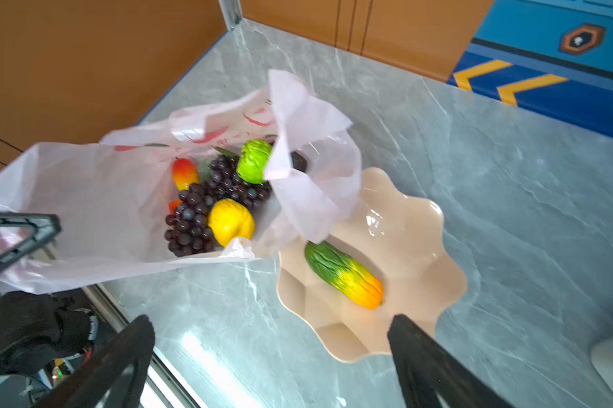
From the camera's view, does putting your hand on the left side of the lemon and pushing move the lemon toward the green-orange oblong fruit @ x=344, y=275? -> Yes
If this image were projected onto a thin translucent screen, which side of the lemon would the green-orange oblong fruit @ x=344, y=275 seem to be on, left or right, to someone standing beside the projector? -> Right
